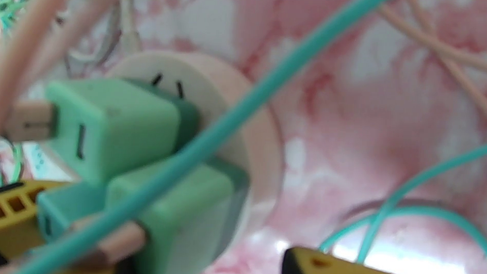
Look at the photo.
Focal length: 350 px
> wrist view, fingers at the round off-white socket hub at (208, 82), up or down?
up
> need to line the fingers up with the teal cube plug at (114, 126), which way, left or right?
left
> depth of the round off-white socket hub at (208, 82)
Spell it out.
thirteen centimetres
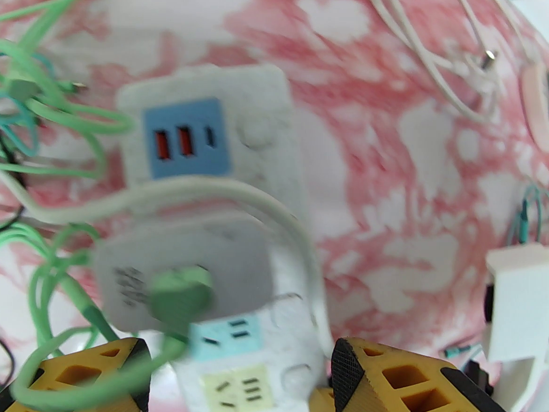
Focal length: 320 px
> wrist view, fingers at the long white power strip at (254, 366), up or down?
down
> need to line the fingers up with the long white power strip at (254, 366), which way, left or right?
right
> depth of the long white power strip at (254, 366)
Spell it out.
fourteen centimetres
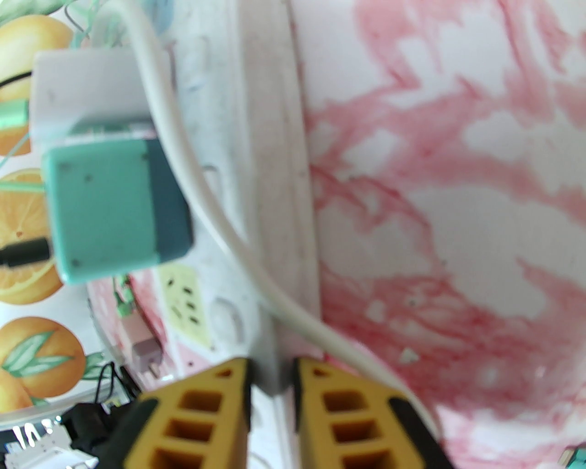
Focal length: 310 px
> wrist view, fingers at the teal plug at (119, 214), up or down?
up
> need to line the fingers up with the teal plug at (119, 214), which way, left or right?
left
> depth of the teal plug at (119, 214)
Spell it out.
eight centimetres
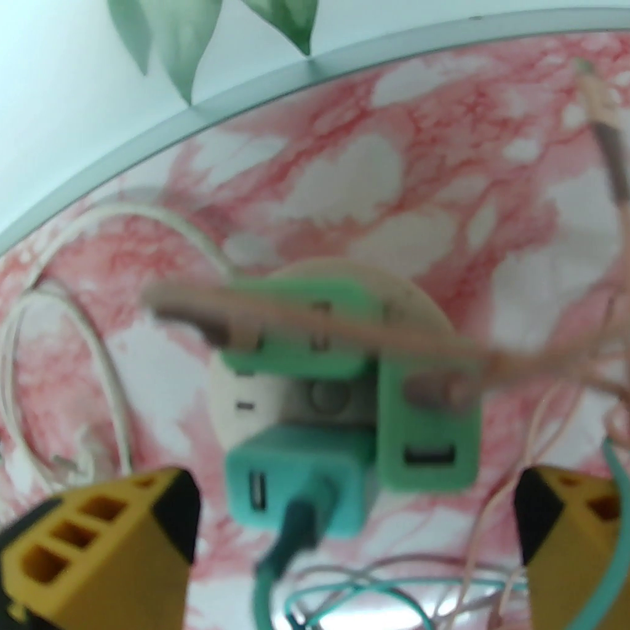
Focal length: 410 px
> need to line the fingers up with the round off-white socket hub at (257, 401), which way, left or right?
left
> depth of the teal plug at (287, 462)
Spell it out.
ten centimetres
